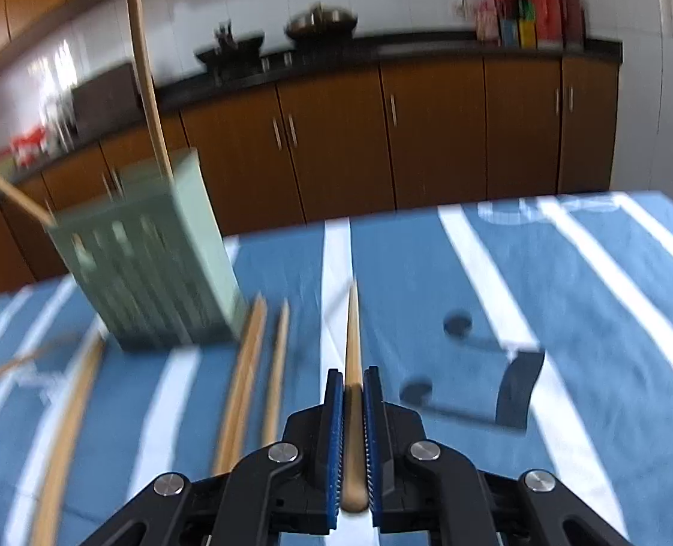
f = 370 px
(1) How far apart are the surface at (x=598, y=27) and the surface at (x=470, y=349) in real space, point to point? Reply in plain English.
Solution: The 3D distance between the surface at (x=598, y=27) and the surface at (x=470, y=349) comes to 194.4 centimetres.
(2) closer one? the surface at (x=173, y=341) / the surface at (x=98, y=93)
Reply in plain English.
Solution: When the surface at (x=173, y=341) and the surface at (x=98, y=93) are compared by distance to the camera, the closer is the surface at (x=173, y=341).
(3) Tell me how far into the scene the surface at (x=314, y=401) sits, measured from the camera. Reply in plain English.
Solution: Measured from the camera, the surface at (x=314, y=401) is 23.5 centimetres away.
